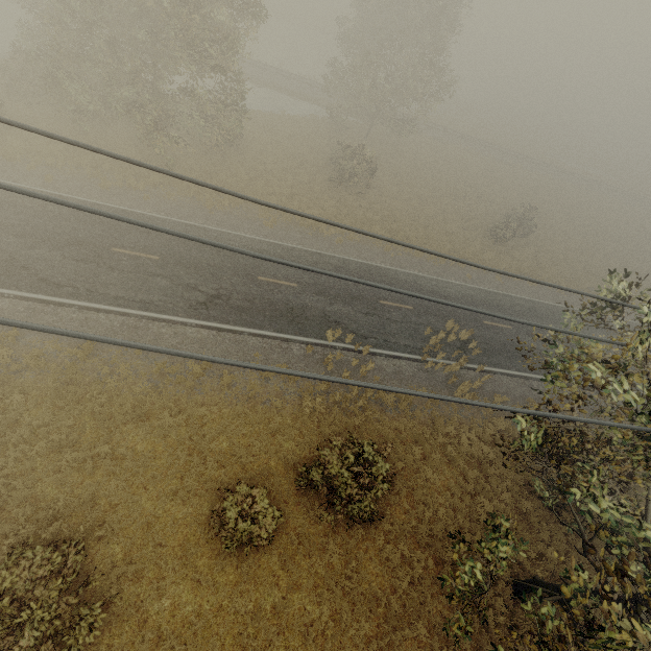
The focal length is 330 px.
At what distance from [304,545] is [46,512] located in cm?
828

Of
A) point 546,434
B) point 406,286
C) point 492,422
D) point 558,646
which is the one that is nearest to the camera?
point 558,646

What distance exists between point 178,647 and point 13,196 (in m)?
21.5

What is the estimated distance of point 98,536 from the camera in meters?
10.6

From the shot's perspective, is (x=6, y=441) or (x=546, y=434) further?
(x=6, y=441)

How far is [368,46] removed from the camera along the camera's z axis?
2917 centimetres

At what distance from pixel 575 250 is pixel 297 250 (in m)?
29.1

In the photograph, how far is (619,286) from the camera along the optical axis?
370 inches

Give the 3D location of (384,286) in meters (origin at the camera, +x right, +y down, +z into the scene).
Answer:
(0.78, -0.52, 4.43)

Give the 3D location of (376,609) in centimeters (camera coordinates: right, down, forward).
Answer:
(174, 977, 1145)

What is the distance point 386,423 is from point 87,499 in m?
11.7

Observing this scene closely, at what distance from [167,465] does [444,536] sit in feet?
36.7

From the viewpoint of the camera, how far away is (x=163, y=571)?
34.3 feet

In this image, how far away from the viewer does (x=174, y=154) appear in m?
24.3

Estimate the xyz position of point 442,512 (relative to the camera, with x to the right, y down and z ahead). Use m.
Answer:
(4.77, 7.61, 13.54)

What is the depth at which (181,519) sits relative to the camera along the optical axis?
451 inches

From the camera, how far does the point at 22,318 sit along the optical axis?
13908 millimetres

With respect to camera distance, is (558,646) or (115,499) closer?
(558,646)

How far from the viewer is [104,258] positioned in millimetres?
16605

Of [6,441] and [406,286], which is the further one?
[406,286]

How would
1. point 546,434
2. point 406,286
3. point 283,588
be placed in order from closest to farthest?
point 546,434 → point 283,588 → point 406,286
